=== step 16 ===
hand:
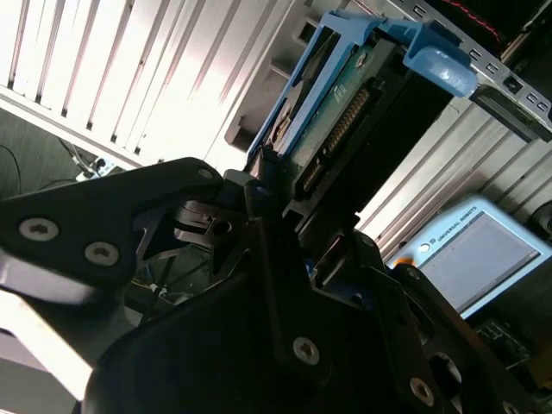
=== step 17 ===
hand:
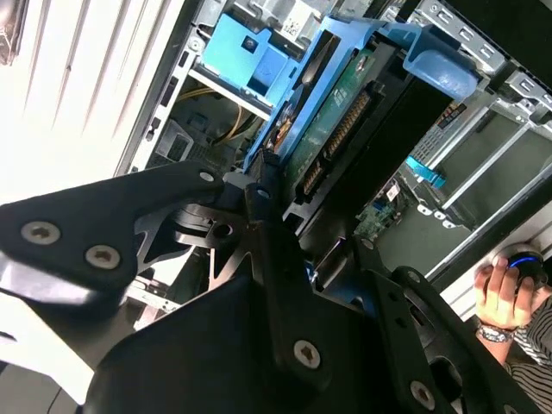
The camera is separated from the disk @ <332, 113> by 0.129 m.
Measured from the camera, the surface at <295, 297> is 0.076 m away.
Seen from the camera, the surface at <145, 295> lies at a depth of 0.394 m.
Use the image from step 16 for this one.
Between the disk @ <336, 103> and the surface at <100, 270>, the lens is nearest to the surface at <100, 270>.
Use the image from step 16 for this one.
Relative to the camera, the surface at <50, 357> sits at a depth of 0.064 m.
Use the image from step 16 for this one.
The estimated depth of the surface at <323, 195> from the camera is 0.122 m.
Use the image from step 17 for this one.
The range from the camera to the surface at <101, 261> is 0.067 m.
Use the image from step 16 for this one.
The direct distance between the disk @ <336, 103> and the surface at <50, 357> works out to 0.113 m.
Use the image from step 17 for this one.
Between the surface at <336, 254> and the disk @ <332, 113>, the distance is 0.053 m.
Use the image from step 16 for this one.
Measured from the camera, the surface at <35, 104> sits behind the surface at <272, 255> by 0.433 m.
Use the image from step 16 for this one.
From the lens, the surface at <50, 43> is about 0.476 m away.
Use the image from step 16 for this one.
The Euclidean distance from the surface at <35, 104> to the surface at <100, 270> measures 0.585 m.
